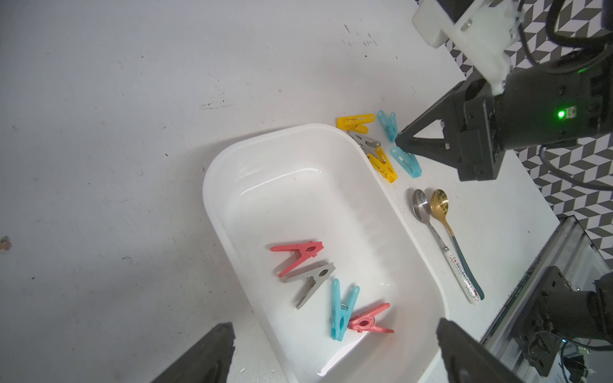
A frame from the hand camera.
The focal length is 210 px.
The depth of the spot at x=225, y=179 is 22 centimetres.
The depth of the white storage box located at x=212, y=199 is 19 centimetres.
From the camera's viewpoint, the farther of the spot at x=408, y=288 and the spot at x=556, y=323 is the spot at x=556, y=323.
